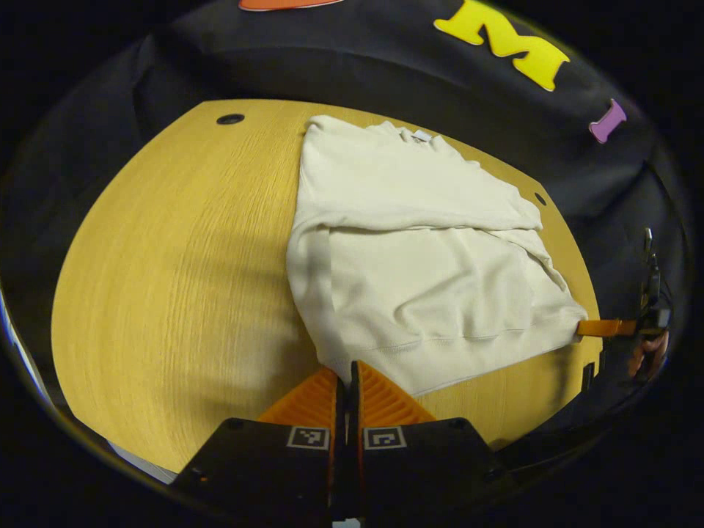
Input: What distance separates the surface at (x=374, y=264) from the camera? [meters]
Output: 0.225
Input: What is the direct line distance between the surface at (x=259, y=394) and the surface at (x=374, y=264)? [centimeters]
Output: 17.0
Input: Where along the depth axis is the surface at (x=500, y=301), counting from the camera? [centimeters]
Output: 23.5
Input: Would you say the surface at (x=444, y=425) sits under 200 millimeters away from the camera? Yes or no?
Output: Yes.
